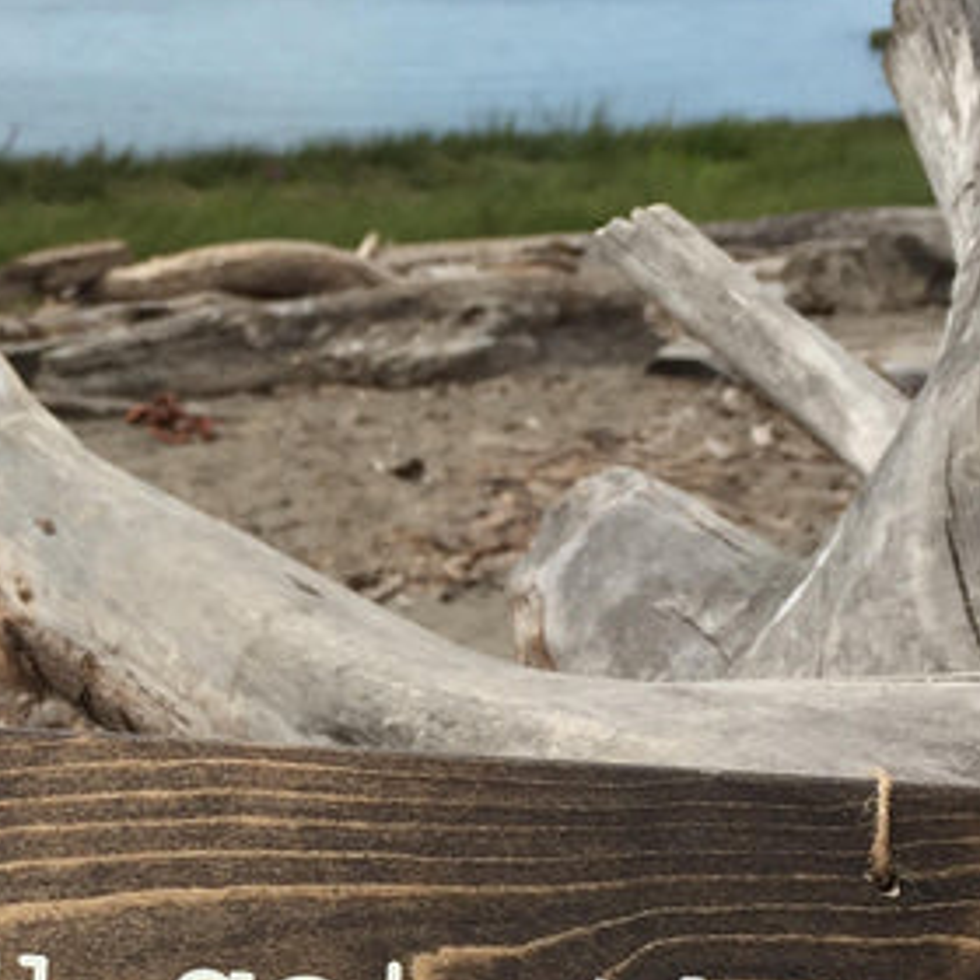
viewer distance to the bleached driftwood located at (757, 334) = 6.5 feet.
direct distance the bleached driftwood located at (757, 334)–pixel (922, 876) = 2.9 feet.
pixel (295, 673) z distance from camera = 4.7 feet.
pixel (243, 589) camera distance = 4.8 feet.
